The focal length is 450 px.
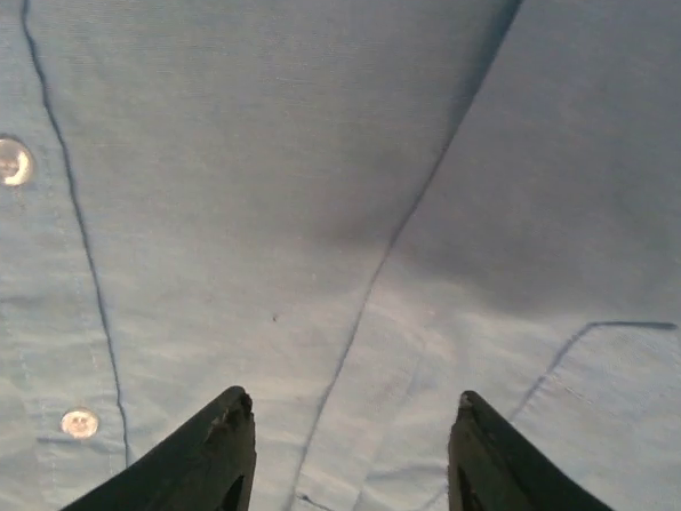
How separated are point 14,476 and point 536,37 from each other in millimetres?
219

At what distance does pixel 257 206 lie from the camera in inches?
4.45

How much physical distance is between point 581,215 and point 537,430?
67 millimetres

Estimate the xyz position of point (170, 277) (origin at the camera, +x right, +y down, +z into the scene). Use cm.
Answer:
(-4.7, 0.6, 12.5)

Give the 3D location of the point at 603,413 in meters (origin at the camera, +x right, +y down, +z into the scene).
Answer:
(0.075, 0.045, 0.125)

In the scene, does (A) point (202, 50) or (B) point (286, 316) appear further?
(B) point (286, 316)

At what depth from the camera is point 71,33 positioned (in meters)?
0.101

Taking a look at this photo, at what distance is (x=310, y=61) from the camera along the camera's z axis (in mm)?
97

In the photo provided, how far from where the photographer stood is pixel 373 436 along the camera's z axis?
139 millimetres

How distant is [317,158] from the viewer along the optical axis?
0.106 metres

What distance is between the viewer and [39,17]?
0.101 metres

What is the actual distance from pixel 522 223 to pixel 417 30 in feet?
0.164

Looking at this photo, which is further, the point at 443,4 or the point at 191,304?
the point at 191,304

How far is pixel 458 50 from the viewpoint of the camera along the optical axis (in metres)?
0.093

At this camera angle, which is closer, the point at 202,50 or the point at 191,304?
the point at 202,50

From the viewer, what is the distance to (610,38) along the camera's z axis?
88 millimetres

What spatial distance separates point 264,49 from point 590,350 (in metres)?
0.111

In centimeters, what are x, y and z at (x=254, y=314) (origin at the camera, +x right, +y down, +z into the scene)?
(-2.4, 1.7, 12.6)

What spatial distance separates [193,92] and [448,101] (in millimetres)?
58

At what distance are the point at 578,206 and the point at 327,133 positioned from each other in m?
0.061

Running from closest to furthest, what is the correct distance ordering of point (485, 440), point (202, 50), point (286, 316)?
point (485, 440) < point (202, 50) < point (286, 316)

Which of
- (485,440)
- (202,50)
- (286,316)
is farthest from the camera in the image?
(286,316)

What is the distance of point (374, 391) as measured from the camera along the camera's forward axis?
0.434 feet
